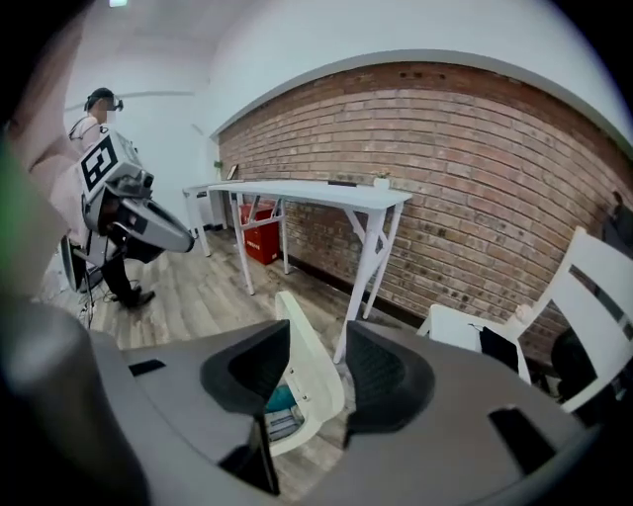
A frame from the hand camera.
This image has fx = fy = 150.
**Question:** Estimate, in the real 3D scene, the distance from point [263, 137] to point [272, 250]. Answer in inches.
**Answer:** 40.3 inches

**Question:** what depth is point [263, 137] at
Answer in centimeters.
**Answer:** 108.3 centimeters

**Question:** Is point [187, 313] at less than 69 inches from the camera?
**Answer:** yes

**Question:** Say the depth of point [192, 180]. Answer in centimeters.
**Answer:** 160.2 centimeters

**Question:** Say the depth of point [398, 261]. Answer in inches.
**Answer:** 30.3 inches

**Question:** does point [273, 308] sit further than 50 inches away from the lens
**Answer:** no

